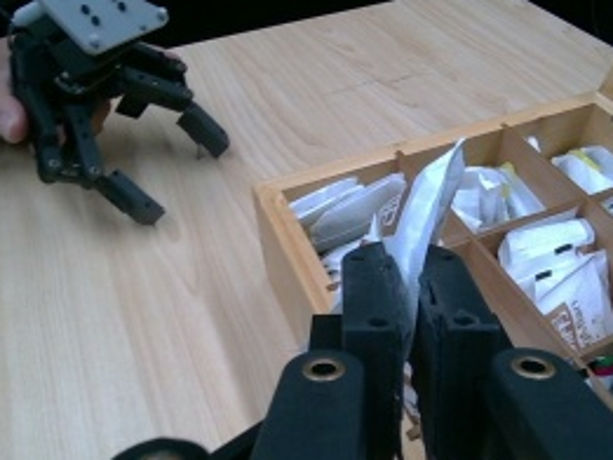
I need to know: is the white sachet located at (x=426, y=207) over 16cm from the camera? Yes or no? no
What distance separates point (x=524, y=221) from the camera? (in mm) 235mm
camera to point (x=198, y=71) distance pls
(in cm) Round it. 50cm
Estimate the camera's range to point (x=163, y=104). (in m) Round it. 0.38m
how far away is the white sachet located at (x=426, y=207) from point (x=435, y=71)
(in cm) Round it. 41cm
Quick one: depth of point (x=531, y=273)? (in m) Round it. 0.23m
